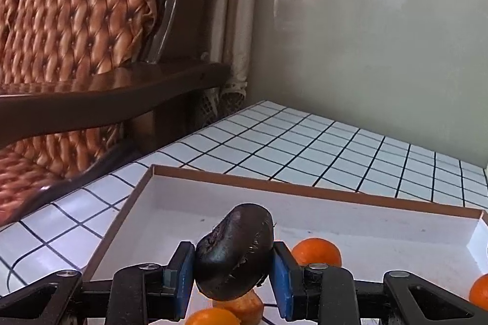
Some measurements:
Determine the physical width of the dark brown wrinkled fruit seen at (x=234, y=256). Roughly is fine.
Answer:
27 millimeters
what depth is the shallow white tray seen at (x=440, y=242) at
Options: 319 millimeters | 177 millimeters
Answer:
319 millimeters
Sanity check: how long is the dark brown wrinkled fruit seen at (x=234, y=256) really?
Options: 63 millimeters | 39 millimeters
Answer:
39 millimeters
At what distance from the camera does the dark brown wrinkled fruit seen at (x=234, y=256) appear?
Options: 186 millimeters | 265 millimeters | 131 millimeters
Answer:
131 millimeters
